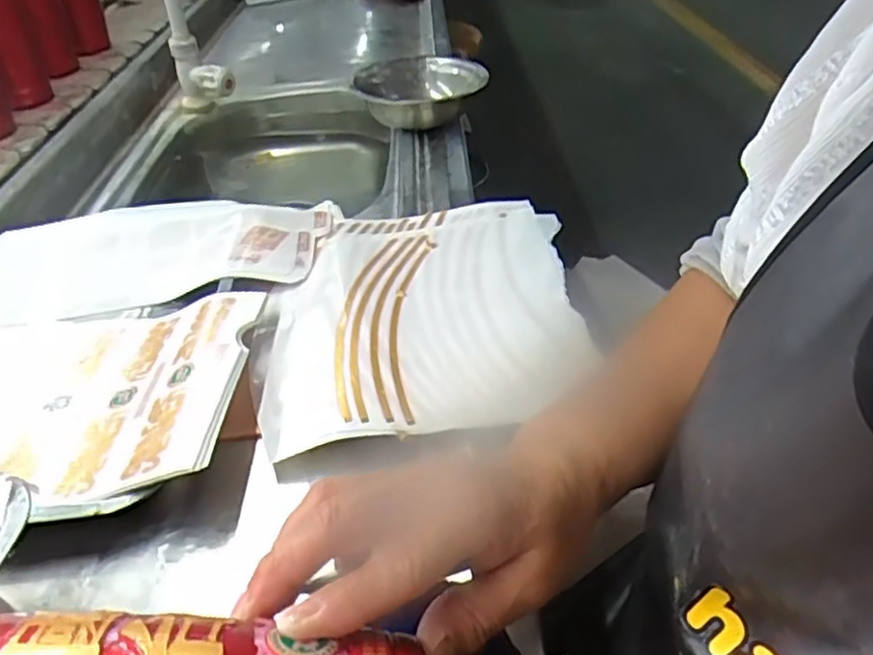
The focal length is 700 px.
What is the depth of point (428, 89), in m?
0.82
